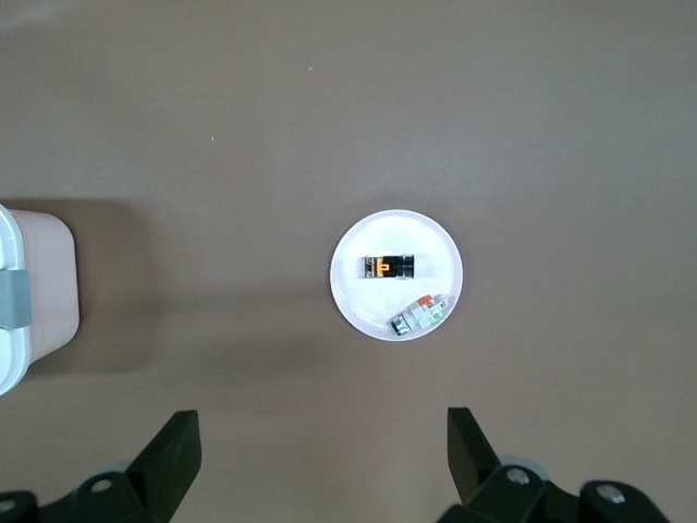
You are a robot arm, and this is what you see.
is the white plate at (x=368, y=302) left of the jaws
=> nope
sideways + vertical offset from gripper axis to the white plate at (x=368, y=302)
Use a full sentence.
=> The sideways and vertical offset from the gripper's axis to the white plate at (x=368, y=302) is 40 mm right and 48 mm down.
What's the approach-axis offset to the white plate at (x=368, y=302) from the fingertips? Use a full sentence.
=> In the gripper's forward direction, the gap from the tips to the white plate at (x=368, y=302) measures 440 mm.
